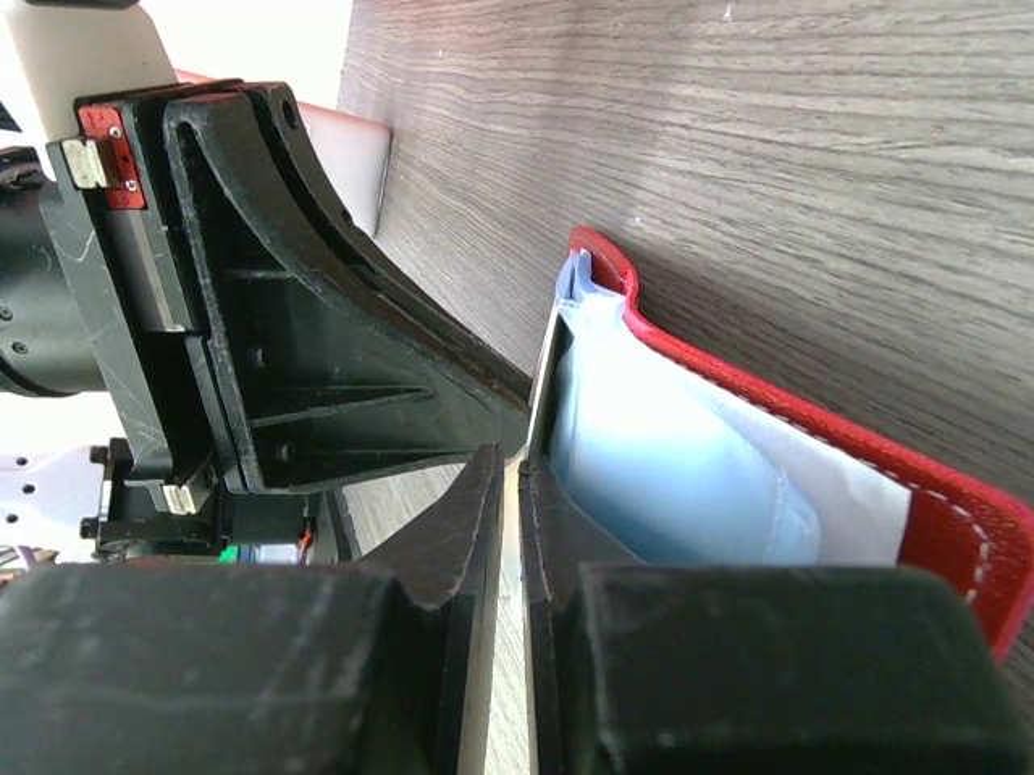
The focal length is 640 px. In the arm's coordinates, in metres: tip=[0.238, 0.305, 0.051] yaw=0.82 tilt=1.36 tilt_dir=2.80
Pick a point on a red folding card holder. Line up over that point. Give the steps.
Red folding card holder: at (966, 532)
Spot straight below the gripper: (630, 471)
Error right in the image ≈ 0.087 m
Error up in the image ≈ -0.017 m
Image right, in the arm's axes = (cos(yaw), sin(yaw)) = (cos(0.82), sin(0.82)) = (0.682, 0.731)
Image up, in the arm's axes = (-sin(yaw), cos(yaw)) = (-0.731, 0.682)
Move = error right × image right + error up × image up = 0.087 × (0.682, 0.731) + (-0.017) × (-0.731, 0.682) = (0.072, 0.052) m
New position = tip + move = (0.238, 0.305) + (0.072, 0.052) = (0.310, 0.357) m
Distance to move = √(0.072² + 0.052²) = 0.089 m
Lined up before moving (within 0.02 m)? 0.089 ≥ 0.02, so no
